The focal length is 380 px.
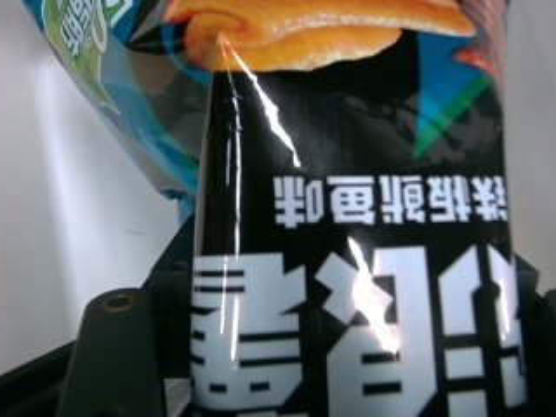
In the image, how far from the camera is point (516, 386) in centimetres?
6.0

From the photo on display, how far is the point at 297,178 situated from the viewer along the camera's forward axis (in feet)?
0.196

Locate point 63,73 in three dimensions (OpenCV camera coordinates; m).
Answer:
(-0.092, -0.058, 0.165)

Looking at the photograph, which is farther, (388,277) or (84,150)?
(84,150)

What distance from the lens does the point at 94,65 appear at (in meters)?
0.086

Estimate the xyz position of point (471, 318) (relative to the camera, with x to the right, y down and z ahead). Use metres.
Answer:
(0.031, 0.018, 0.059)

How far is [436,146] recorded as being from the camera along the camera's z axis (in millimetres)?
62

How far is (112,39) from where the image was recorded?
0.245 feet

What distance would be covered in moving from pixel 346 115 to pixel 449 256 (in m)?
0.028

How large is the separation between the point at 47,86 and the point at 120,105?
0.318 ft

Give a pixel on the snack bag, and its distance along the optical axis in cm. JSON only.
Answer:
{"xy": [358, 174], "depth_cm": 6.1}

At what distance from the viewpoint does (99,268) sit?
0.495ft

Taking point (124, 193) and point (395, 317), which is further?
point (124, 193)

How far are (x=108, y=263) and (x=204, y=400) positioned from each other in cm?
10.7

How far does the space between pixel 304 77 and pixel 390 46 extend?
1.6 centimetres

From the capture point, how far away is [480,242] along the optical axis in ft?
0.200

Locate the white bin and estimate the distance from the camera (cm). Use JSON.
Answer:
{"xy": [35, 216], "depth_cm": 14.5}

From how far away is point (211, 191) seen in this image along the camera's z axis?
0.062 meters

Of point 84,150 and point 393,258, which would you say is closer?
point 393,258
